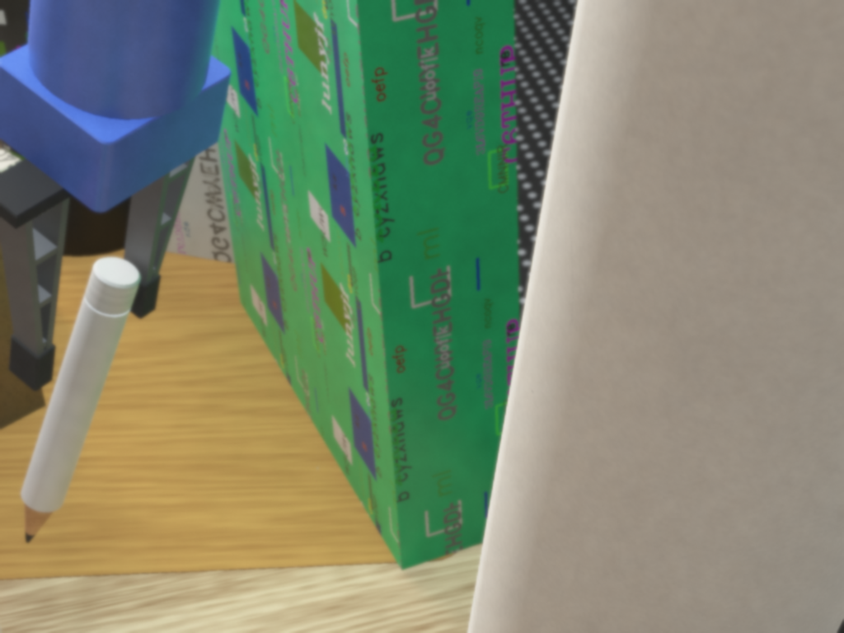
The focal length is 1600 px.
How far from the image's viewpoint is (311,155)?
0.627m

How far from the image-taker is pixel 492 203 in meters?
0.588

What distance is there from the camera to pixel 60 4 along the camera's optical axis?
0.466 meters

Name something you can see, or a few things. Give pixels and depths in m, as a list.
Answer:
- marker (78, 388): 0.618 m

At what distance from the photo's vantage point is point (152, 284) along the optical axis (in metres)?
0.609

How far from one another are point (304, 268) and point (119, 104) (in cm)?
20.9

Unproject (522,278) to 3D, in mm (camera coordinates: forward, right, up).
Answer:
(2176, 136, 51)

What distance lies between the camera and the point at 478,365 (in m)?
0.627

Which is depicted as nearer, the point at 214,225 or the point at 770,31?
the point at 770,31

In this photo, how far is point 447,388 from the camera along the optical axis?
62.7cm

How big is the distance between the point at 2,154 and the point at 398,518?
29.6 centimetres

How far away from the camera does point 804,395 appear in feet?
0.550

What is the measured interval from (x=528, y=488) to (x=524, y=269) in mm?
1994

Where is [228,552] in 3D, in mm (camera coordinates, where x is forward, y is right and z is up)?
(686, -83, -101)

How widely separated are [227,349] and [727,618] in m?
0.622

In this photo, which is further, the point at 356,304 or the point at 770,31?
the point at 356,304

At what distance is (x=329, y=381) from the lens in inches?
27.58

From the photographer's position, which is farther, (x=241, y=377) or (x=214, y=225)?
(x=214, y=225)
